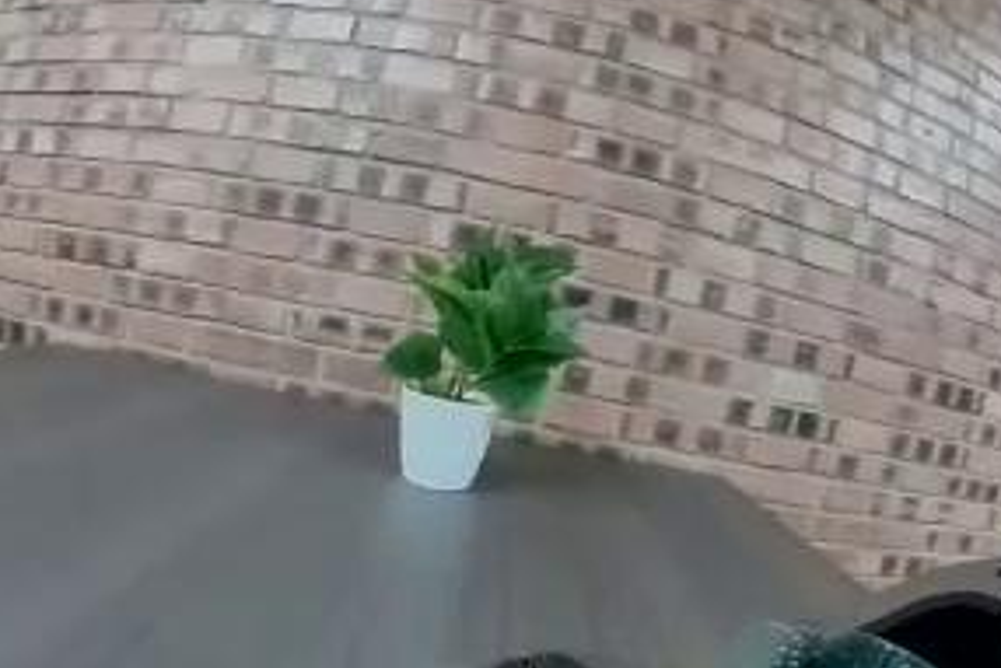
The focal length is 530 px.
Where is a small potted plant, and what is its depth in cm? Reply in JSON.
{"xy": [502, 334], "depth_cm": 48.6}
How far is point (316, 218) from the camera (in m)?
0.767
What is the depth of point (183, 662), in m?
0.215
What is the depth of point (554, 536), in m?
0.484
